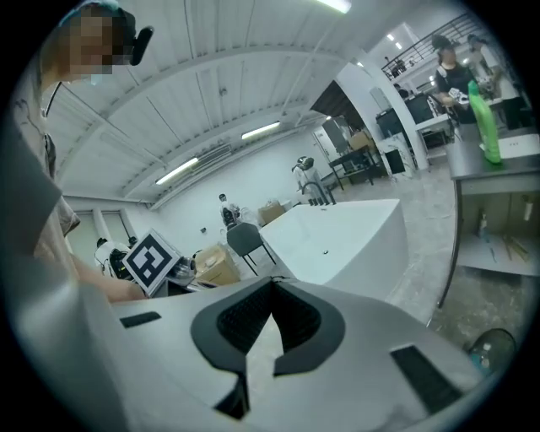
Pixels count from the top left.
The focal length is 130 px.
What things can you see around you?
I can see a white tub with a dark faucet, a dark chair, cardboard boxes, a black-and-white marker, a table, a green object on it and several people.
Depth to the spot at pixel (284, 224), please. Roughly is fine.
The spot at pixel (284, 224) sits about 1.8 m away.
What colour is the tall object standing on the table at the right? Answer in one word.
Green
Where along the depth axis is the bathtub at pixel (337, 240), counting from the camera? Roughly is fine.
I'd estimate 1.2 m.
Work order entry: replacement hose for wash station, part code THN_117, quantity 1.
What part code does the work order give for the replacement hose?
The part code for the replacement hose is THN_117.
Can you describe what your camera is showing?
A fisheye view over a gripper shows a large, bright indoor workspace with a white tub in the middle and people working around the room.
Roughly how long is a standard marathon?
A standard marathon is about 42.2 kilometres long.
